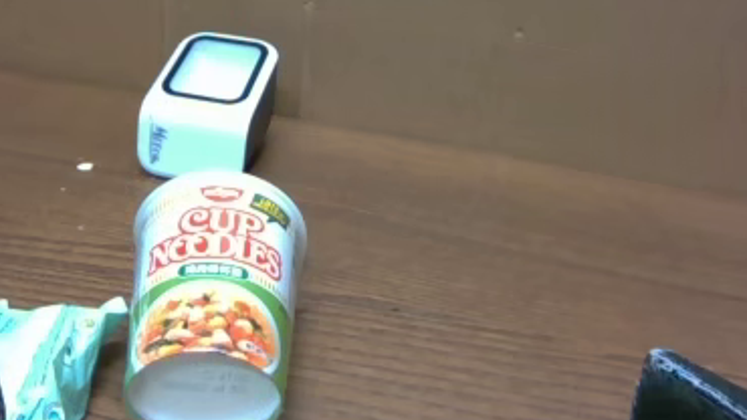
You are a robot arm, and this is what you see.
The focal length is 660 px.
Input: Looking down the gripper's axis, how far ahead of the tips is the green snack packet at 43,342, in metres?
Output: 0.164 metres
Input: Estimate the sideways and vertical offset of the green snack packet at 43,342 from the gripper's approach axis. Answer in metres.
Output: left: 0.126 metres and down: 0.137 metres
